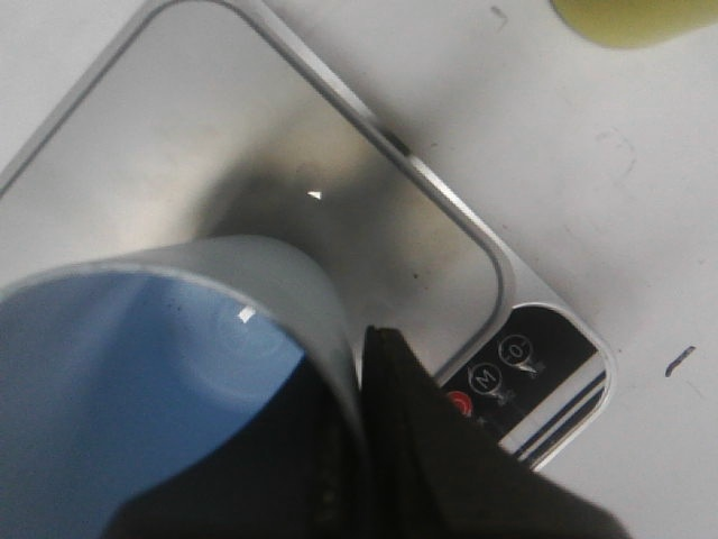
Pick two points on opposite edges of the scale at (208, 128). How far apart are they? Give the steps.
Real span ≈ 16.5 cm
Opposite edges: (49, 116), (548, 286)
Span in pixels = √((548 - 49)² + (286 - 116)²) = 527 px
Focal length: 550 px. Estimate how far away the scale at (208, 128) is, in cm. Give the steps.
Depth = focal length · real span / span in pixels = 550 · 16.5 / 527 = 17.2 cm
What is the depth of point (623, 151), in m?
0.198
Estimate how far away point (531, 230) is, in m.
0.203
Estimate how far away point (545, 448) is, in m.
0.197
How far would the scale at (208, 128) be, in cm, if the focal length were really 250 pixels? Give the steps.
Depth = focal length · real span / span in pixels = 250 · 16.5 / 527 = 7.8 cm
